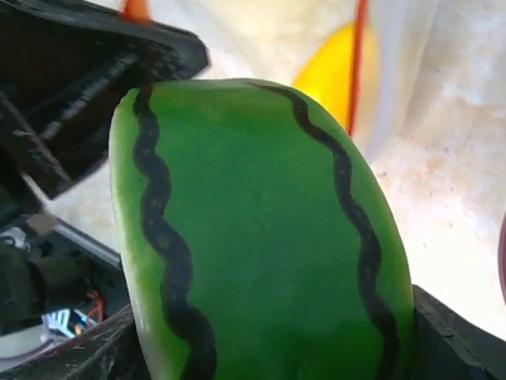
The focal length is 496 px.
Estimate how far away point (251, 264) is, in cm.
10.2
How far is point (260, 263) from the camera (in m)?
0.102
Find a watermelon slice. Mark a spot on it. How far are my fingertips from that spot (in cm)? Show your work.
Where the fingertips would meet: pixel (295, 288), depth: about 14.9 cm
Watermelon slice: pixel (264, 293), depth: about 10.2 cm
Forward = object depth - fingertip depth = 10.2 - 14.9 = -4.7 cm
Right of the fingertips: about -0.5 cm
Down from the fingertips: about -0.5 cm
Distance = sqrt(forward^2 + right^2 + down^2) = sqrt((-4.7)^2 + (-0.5)^2 + (-0.5)^2) = 4.8 cm
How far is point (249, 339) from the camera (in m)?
0.099
